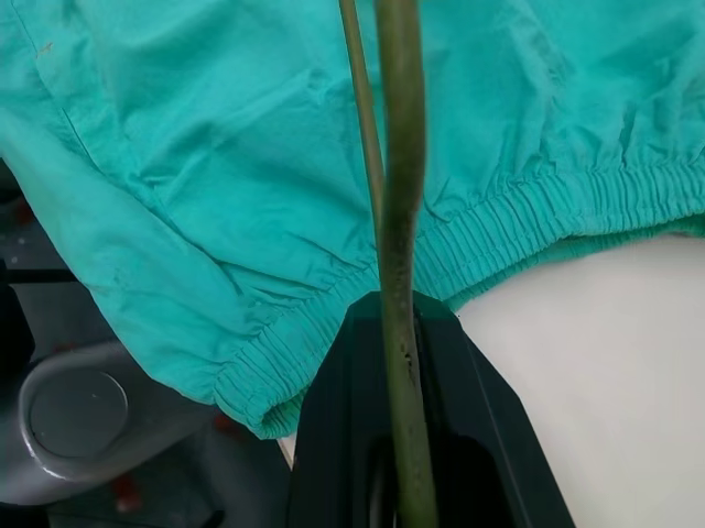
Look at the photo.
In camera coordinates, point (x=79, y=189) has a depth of 14.0 cm.
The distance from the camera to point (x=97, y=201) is 13.8 cm.
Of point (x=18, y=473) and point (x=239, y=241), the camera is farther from point (x=18, y=473).
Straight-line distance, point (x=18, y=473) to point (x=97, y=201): 22.4 cm.
